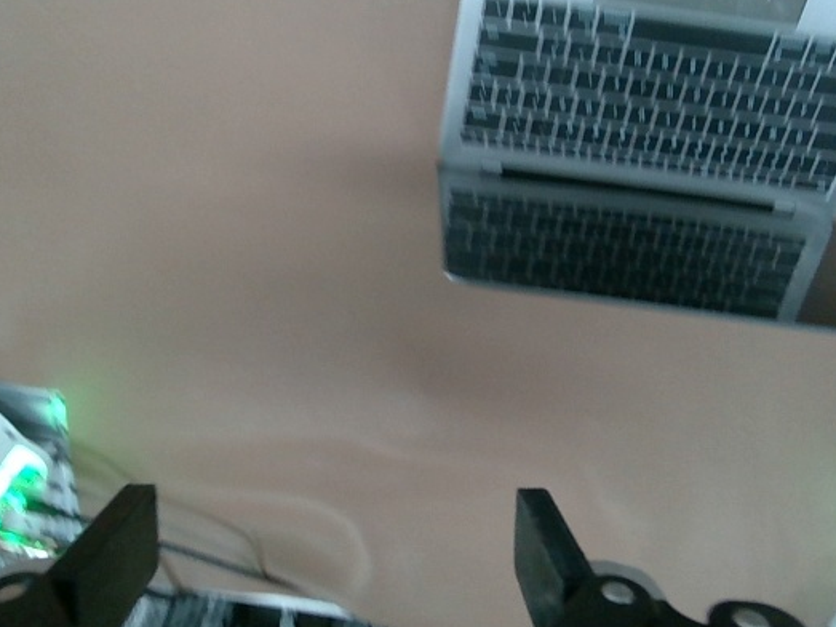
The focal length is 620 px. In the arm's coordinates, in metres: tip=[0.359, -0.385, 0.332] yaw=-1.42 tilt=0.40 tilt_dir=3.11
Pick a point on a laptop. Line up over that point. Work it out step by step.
Laptop: at (668, 34)
Where the gripper would land: (395, 142)
Error right in the picture ~ 0.182 m
Error up in the picture ~ 0.075 m
Picture right, in the arm's axes = (cos(yaw), sin(yaw)) = (cos(-1.42), sin(-1.42)) = (0.150, -0.989)
Picture up, in the arm's axes = (-sin(yaw), cos(yaw)) = (0.989, 0.150)
Move = error right * picture right + error up * picture up = 0.182 * (0.150, -0.989) + 0.075 * (0.989, 0.150) = (0.101, -0.169) m
Target = tip + move = (0.359, -0.385) + (0.101, -0.169) = (0.460, -0.554) m
Length of the move = sqrt(0.101**2 + (-0.169)**2) = 0.197 m
Lined up before the move (within 0.02 m)? 0.197 >= 0.02, so no
